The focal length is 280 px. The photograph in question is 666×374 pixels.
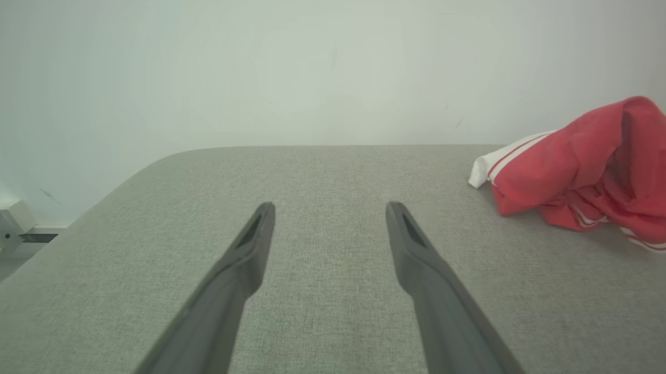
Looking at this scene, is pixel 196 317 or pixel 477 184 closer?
pixel 196 317

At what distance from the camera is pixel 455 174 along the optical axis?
0.354 metres

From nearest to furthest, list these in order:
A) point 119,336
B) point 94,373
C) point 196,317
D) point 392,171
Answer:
point 196,317
point 94,373
point 119,336
point 392,171

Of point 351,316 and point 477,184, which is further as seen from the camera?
point 477,184

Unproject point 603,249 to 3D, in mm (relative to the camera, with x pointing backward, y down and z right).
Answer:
(-236, 55, 242)

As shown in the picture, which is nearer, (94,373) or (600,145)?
(94,373)

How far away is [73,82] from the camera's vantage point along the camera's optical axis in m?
0.559

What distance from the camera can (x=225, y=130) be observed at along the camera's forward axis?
0.609 m

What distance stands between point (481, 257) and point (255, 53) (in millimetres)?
528

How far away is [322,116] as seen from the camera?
59.8 centimetres

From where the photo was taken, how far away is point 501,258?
0.232m

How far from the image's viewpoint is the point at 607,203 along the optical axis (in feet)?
0.744

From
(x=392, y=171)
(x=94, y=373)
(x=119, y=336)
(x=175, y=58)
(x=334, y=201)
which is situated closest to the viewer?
(x=94, y=373)

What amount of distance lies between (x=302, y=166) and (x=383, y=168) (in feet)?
0.370

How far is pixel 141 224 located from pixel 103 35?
47.7 cm

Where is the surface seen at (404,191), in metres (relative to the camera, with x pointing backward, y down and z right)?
(-0.321, 0.006, 0.082)

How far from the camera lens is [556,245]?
242 mm

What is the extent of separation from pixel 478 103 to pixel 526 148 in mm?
358

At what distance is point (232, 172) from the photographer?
1.267 feet

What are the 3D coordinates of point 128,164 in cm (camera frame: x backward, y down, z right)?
(-64.1, -5.6, -49.3)

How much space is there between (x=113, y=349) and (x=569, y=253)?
37.3cm

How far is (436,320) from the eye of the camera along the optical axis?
0.066 m

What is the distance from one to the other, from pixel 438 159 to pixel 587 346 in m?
0.276
